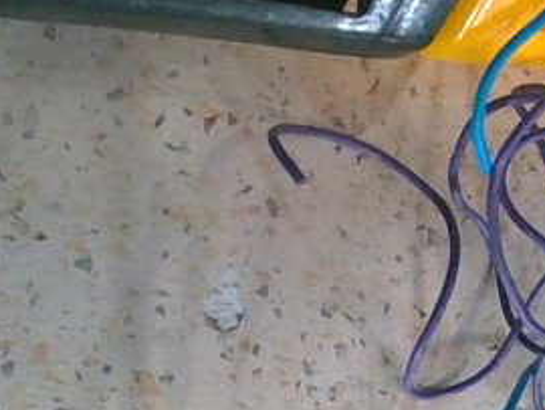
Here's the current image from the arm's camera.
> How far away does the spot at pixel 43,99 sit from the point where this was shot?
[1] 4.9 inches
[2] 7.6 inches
1
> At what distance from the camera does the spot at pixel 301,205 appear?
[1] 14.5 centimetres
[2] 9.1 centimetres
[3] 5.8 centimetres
1
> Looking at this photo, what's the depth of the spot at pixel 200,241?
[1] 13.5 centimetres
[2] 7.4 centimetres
1
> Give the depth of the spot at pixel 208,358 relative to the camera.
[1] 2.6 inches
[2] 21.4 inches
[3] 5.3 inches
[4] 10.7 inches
3
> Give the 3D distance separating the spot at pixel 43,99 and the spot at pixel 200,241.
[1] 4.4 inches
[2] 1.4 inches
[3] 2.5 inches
2
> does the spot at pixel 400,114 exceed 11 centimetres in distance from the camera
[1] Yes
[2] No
1
